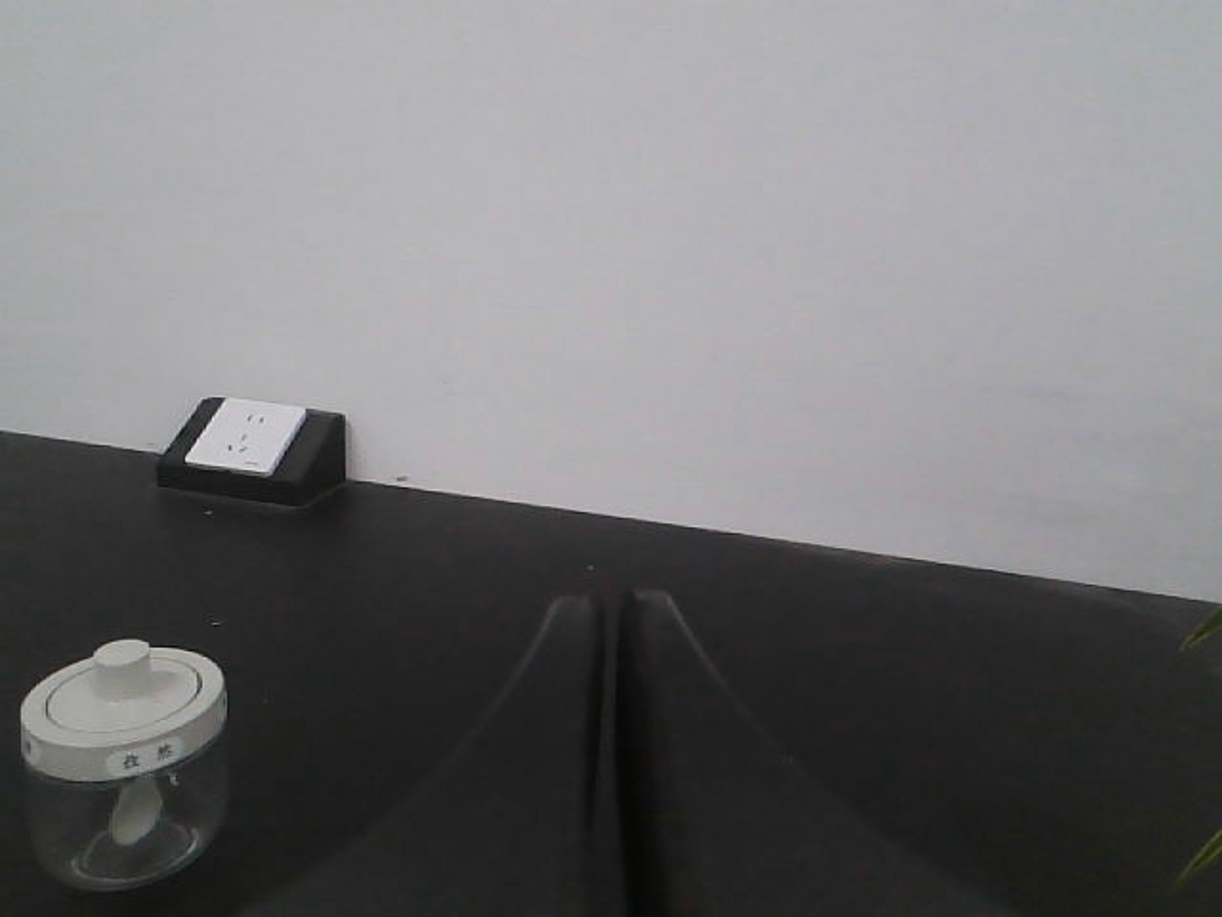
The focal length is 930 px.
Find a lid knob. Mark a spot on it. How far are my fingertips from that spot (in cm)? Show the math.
Where the fingertips would meet: pixel (619, 660), depth ≈ 12.0 cm
Lid knob: pixel (121, 663), depth ≈ 40.3 cm
Ahead = object depth − fingertip depth = 40.3 − 12.0 = 28.3 cm
Right of the fingertips ≈ -21.4 cm
Down from the fingertips ≈ 7.2 cm
Total distance = √(ahead² + right² + down²) = √(28.3² + (-21.4)² + 7.2²) = 36.2 cm
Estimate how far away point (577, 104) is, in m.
0.801
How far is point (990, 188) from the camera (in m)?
0.770
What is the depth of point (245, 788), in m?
0.484
